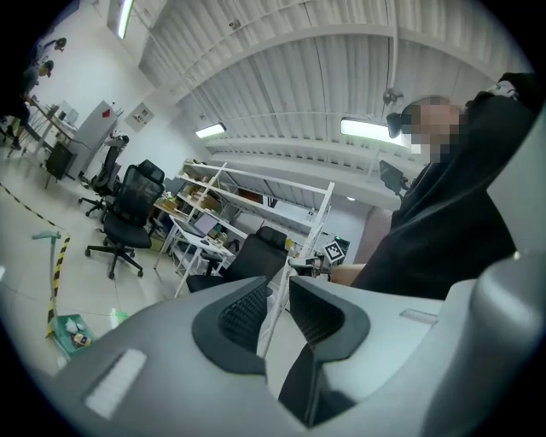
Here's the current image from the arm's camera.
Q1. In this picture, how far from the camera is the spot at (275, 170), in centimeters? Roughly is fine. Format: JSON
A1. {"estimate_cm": 280}

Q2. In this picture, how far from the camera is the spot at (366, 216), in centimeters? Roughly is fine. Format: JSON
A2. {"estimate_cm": 651}

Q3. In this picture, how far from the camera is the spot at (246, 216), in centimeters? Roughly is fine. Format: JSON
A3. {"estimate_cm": 385}

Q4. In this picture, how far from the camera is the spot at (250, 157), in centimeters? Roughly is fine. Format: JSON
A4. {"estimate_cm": 320}

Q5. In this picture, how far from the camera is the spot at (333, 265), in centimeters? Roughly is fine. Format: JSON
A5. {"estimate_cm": 41}

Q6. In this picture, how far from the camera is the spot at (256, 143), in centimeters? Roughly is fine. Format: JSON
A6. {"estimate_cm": 263}

